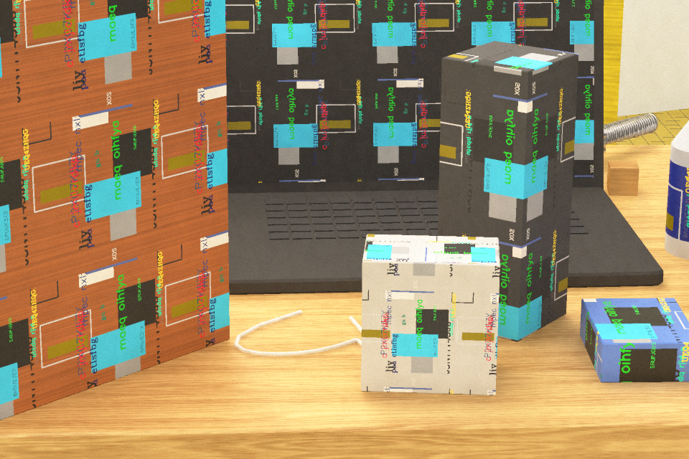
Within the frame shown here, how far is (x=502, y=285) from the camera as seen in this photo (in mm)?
1303

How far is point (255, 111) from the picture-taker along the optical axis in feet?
5.259

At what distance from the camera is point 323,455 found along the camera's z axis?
3.840 feet

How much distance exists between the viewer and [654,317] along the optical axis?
127.7cm

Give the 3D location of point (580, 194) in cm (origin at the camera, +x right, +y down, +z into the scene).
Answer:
(20.8, -3.1, 161.2)

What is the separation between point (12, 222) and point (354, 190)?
521 mm

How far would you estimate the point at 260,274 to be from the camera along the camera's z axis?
1.407 m

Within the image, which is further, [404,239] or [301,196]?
[301,196]

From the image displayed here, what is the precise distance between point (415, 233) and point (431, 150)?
0.139 m

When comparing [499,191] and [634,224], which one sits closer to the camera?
[499,191]

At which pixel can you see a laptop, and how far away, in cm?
(375, 133), 161.3 cm

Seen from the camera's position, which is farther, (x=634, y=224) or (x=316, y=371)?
(x=634, y=224)

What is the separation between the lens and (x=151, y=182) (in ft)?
4.005

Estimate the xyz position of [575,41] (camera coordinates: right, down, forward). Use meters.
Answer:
(0.205, -0.166, 1.620)

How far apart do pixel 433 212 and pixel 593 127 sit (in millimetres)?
181

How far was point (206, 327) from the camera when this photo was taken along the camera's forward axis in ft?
4.230

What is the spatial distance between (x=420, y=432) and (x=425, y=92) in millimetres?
511

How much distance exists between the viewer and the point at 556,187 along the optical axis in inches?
51.63
